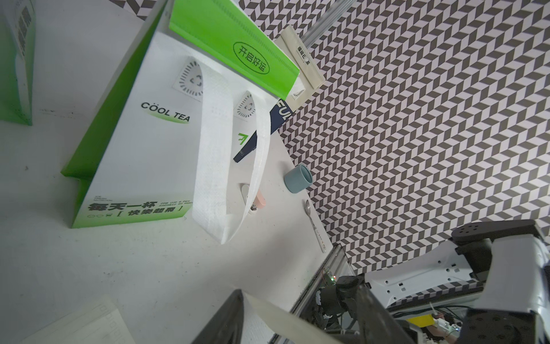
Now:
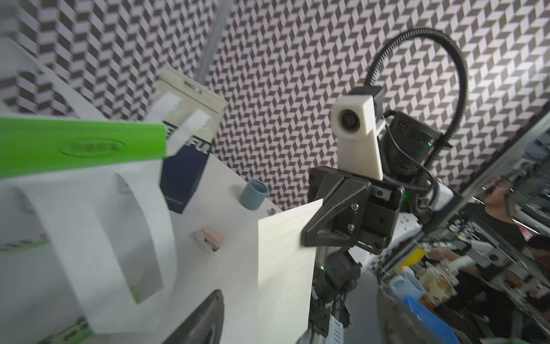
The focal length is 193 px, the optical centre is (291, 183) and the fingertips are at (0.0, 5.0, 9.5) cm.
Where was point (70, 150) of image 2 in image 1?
[238, 49]
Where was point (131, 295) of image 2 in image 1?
[225, 202]
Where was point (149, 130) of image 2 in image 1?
[289, 66]
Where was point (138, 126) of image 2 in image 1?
[285, 58]
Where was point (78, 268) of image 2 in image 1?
[204, 153]
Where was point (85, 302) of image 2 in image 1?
[199, 185]
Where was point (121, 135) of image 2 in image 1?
[272, 60]
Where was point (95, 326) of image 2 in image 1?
[195, 209]
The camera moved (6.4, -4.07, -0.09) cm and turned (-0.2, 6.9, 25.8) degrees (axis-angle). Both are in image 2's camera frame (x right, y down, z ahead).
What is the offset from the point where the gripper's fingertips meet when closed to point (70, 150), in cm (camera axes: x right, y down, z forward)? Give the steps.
In image 1: (238, 49)
Lens distortion: small
With the camera's turn undone = (238, 49) rotated by (0.2, -6.9, -25.8) degrees = (155, 84)
Shift in x = 155 - 70 = 85 px
Pixels from centre = 155 - 291 = -136 px
Depth = (focal length × move right - pixels from centre × move ahead) / shift = (193 × 6.4 - (-136) × (-0.09)) / 85 = (1235.2 - 12.24) / 85 = 1222.96 / 85 = 14.4 cm
Right of the camera = (x - centre x) × depth / focal length = (70 - 291) × 14.4 / 193 = -16.5 cm
Down from the camera = (y - centre y) × depth / focal length = (150 - 183) × 14.4 / 193 = -2.5 cm
From the fingertips = (right, down, depth) - fingertips = (-16.5, -2.5, 14.4) - (0.0, 5.0, 9.5) = (-16.5, -7.5, 4.9) cm
If I closed now, would that point be between the fingertips? no
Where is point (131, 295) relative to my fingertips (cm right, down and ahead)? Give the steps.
In image 1: (225, 202)
Lens distortion: small
With the camera's turn undone = (225, 202) rotated by (0.2, -6.9, -25.8) degrees = (214, 236)
Shift in x = 214 - 131 = 83 px
Pixels from centre = 214 - 291 = -77 px
Depth = (focal length × move right - pixels from centre × move ahead) / shift = (193 × 6.4 - (-77) × (-0.09)) / 83 = (1235.2 - 6.93) / 83 = 1228.27 / 83 = 14.8 cm
Right of the camera ≈ -12.5 cm
Down from the camera ≈ 8.0 cm
From the fingertips = (right, down, depth) - fingertips = (-12.5, 8.0, 14.8) - (0.0, 5.0, 9.5) = (-12.5, 3.0, 5.3) cm
If I closed now, would that point be between the fingertips? no
